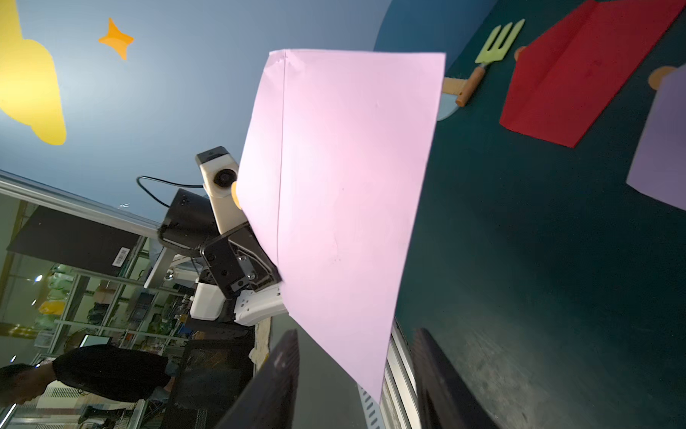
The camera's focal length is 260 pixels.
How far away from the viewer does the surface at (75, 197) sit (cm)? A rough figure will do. 62 cm, roughly.
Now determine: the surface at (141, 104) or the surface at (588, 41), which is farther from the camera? The surface at (141, 104), it's more distant.
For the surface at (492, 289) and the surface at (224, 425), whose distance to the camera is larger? I'd go with the surface at (492, 289).
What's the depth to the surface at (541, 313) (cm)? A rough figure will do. About 32 cm.
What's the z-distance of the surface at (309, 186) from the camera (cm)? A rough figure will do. Close to 16 cm.
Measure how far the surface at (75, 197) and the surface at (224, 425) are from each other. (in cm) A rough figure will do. Roughly 83 cm.
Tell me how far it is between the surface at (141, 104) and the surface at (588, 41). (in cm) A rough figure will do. About 84 cm apart.
